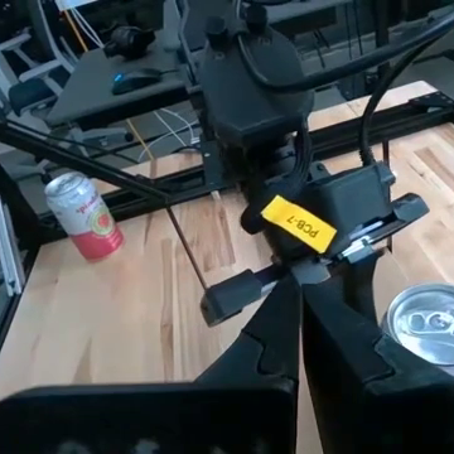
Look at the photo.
How wide is the can at (x=77, y=206), for grasping purposes (cm)?
6.3
wondering how long the can at (x=77, y=206) is
[cm]
12.9
Along the viewing direction, how far away is the can at (x=77, y=206) (cm)?
55.2
